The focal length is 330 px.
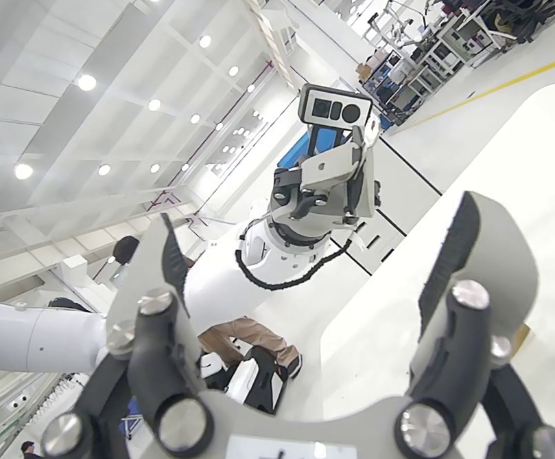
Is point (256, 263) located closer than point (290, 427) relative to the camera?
No

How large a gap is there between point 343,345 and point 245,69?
6.22 metres

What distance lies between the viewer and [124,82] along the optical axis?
4.04 m

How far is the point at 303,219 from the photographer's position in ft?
0.80

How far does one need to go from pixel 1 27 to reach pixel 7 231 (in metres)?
2.68

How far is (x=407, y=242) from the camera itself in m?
0.58

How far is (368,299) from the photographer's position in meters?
0.55

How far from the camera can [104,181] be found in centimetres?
515.9

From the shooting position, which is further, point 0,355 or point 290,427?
point 0,355

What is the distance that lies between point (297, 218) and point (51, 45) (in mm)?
3913

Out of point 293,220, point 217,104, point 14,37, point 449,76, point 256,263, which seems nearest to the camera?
point 293,220

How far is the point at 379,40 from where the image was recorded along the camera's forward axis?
17.788ft

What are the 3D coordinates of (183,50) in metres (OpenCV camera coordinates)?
(-1.327, -2.534, 4.416)

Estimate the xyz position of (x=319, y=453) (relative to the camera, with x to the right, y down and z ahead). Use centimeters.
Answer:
(0.7, 3.7, 5.5)

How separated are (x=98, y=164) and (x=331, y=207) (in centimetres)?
537.9

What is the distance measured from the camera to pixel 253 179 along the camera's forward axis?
589.1 cm

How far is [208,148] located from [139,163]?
1.31m

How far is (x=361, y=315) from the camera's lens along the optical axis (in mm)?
530

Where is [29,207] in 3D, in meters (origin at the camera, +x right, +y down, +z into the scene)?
(-3.321, -0.293, 4.307)

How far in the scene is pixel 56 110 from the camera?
142.67 inches

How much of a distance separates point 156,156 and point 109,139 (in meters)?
1.17

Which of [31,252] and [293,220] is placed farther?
[31,252]

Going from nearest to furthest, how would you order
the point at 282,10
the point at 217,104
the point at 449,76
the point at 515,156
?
1. the point at 515,156
2. the point at 282,10
3. the point at 449,76
4. the point at 217,104
